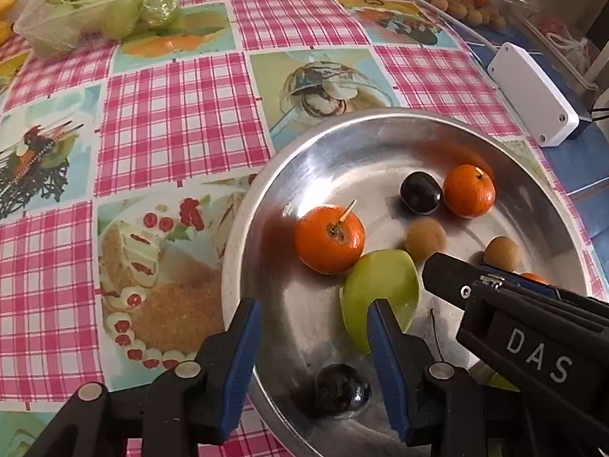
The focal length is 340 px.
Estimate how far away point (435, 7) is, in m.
0.335
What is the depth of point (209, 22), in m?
0.283
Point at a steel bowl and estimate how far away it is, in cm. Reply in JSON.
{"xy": [245, 227], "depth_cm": 15.5}
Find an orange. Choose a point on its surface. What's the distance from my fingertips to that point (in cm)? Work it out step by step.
Where the fingertips would meet: pixel (309, 305), depth ≈ 13.1 cm
Orange: pixel (329, 238), depth ≈ 16.1 cm
Ahead = object depth − fingertip depth = 16.1 − 13.1 = 3.0 cm
Right of the fingertips ≈ 1.0 cm
Down from the fingertips ≈ -2.5 cm
Straight-line distance = √(ahead² + right² + down²) = √(3.0² + 1.0² + (-2.5)²) = 4.0 cm
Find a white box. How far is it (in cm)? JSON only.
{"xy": [532, 96], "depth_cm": 26.3}
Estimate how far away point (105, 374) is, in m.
0.139
